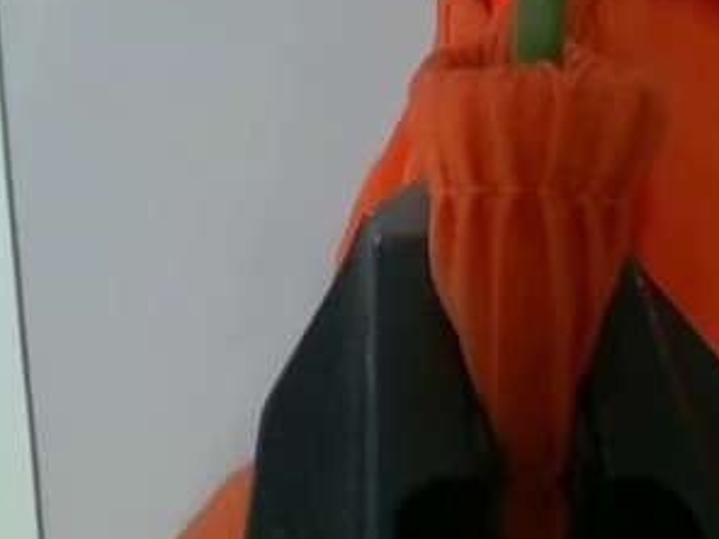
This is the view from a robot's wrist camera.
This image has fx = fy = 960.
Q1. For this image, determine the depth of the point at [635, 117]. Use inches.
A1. 2.5 in

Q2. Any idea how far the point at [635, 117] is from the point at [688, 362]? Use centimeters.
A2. 1.7 cm

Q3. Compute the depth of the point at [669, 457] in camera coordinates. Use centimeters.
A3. 6.1 cm

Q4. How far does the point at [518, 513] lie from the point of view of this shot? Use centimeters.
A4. 6.7 cm

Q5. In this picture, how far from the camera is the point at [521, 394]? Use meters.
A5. 0.065 m

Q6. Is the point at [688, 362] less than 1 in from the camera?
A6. No

